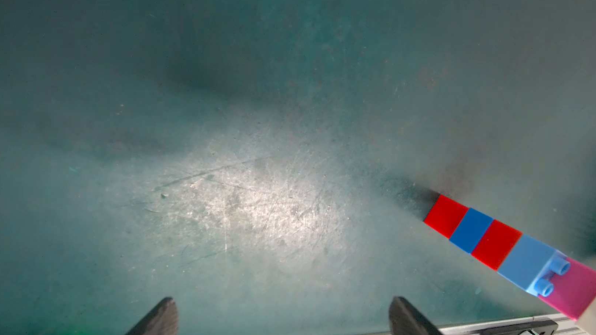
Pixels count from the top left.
Sanity check: how long is the red block at (495, 245) really in cm? A rough figure will do. Don't use digits.
Three centimetres.
At what distance from the camera does the red block at (495, 245) appear in cm? A rough figure will do. Don't use digits.
Eighteen centimetres.
